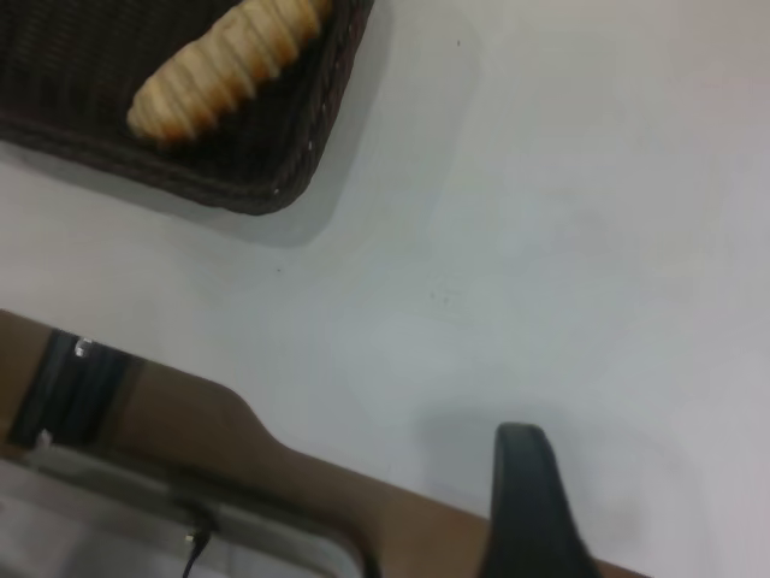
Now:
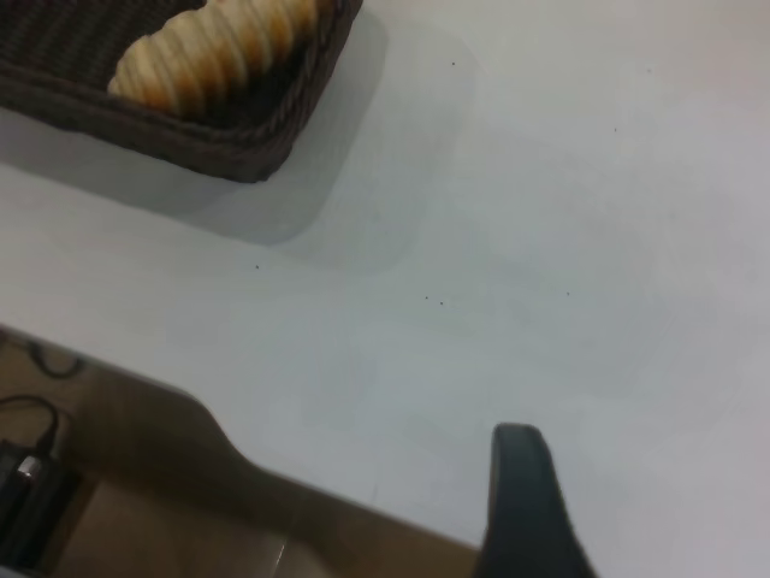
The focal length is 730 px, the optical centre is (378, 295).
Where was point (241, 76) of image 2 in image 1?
[250, 95]
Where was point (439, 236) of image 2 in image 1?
[442, 235]
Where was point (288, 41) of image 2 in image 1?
[293, 56]
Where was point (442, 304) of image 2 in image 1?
[445, 301]
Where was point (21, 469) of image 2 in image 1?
[78, 347]
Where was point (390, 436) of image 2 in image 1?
[400, 422]
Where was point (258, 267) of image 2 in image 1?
[279, 271]
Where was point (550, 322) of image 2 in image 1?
[542, 316]
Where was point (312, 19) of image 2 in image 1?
[316, 30]
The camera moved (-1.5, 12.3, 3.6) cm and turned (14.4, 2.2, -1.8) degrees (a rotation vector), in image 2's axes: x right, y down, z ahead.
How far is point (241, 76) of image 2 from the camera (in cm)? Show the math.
Same point in image 1: (250, 95)
Lens distortion: small
With the camera's turn undone = (250, 95) rotated by (-14.4, -2.2, 1.8) degrees = (229, 278)
Shift in y = 278 - 76 = 202 px
Pixels from centre = 278 - 295 = -17 px
Depth = (focal length × move down - pixels from centre × move ahead) / shift = (730 × 12.3 - (-17) × 3.6) / 202 = (8979 - (-61.2)) / 202 = 9040.2 / 202 = 44.8 cm
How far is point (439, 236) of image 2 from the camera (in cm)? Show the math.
Same point in image 1: (442, 235)
Lens distortion: small
With the camera's turn undone = (442, 235) rotated by (-14.4, -2.2, 1.8) degrees = (413, 421)
Shift in y = 421 - 236 = 185 px
Pixels from centre = 421 - 295 = 126 px
Depth = (focal length × move down - pixels from centre × move ahead) / shift = (730 × 12.3 - 126 × 3.6) / 185 = (8979 - 453.6) / 185 = 8525.4 / 185 = 46.1 cm
